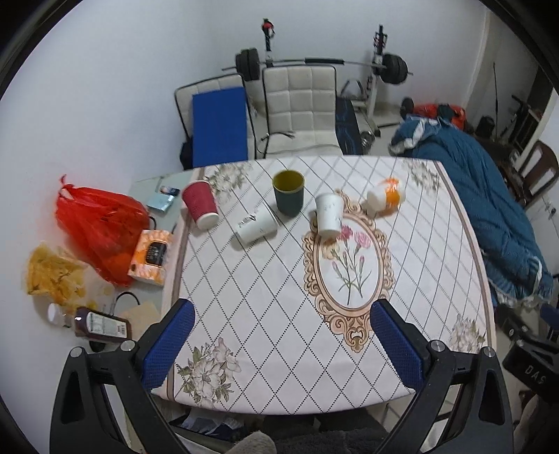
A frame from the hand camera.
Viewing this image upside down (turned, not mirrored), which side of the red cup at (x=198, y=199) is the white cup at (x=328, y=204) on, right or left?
left
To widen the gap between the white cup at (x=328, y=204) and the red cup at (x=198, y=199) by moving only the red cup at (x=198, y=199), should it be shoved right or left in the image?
left
